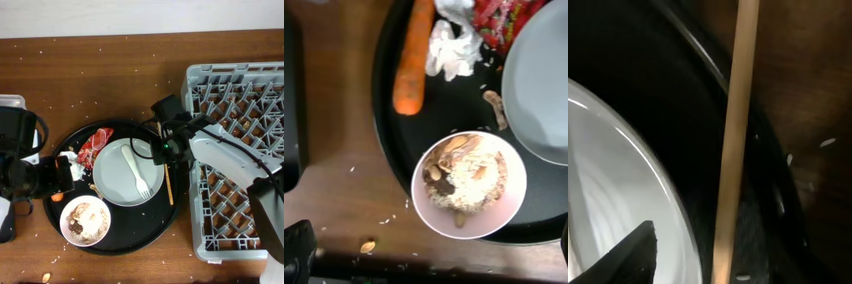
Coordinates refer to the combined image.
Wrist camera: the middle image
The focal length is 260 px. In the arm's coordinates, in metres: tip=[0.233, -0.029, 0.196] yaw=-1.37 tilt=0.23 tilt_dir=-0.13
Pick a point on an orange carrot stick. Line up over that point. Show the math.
Orange carrot stick: pixel (410, 59)
Going straight down, the gripper lands at: (426, 130)
Error right in the picture ≈ -0.016 m
Error up in the picture ≈ 0.075 m
Picture right, in the arm's axes = (cos(yaw), sin(yaw)) = (cos(-1.37), sin(-1.37)) = (0.199, -0.980)
Picture up, in the arm's axes = (-sin(yaw), cos(yaw)) = (0.980, 0.199)
Move = error right × picture right + error up × picture up = -0.016 × (0.199, -0.980) + 0.075 × (0.980, 0.199) = (0.070, 0.031) m
Goal = tip + move = (0.233, -0.029) + (0.070, 0.031) = (0.303, 0.002) m
Length of the move = √(0.070² + 0.031²) = 0.077 m
Lined up to begin with (within 0.02 m)? 0.077 ≥ 0.02, so no
